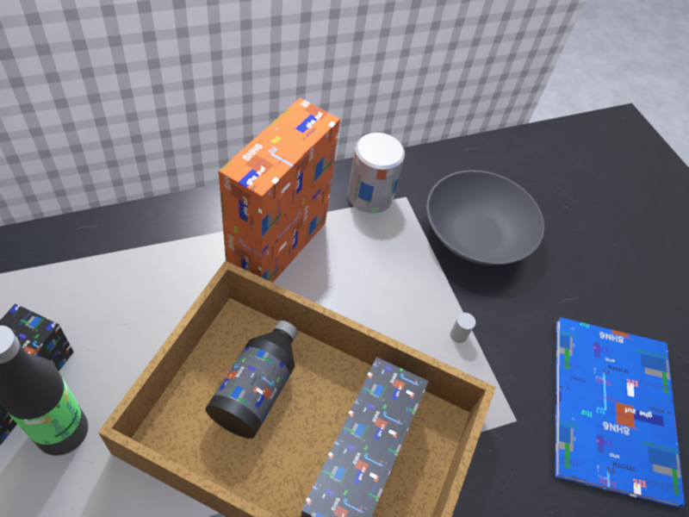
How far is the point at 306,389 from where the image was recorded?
807 millimetres

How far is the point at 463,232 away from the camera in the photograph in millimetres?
988

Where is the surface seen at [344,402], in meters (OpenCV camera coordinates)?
(-0.001, 0.185, 0.802)

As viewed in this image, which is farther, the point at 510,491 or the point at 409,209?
the point at 409,209

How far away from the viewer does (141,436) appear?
749 mm

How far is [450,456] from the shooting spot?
777mm

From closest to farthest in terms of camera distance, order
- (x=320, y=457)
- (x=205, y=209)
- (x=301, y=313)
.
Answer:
(x=320, y=457) → (x=301, y=313) → (x=205, y=209)

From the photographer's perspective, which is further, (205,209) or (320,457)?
(205,209)

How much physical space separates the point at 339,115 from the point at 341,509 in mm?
867

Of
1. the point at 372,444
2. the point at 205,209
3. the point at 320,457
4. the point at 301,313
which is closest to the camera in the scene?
the point at 372,444

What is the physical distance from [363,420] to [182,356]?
0.814 ft

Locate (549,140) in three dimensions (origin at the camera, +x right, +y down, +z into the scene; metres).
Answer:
(0.374, -0.215, 1.140)

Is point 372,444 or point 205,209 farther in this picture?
point 205,209

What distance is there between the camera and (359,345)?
2.661 ft

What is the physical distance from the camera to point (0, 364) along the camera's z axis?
0.566m

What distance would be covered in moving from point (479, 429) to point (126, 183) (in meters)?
0.869

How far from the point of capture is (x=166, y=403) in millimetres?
776

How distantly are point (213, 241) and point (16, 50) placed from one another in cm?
42.3

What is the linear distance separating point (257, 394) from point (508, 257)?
1.461 ft

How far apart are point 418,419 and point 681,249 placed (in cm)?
55.5

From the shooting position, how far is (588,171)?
1106 mm

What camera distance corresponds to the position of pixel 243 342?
2.741ft

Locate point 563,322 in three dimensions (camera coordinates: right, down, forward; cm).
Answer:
(31.6, 9.3, 90.0)
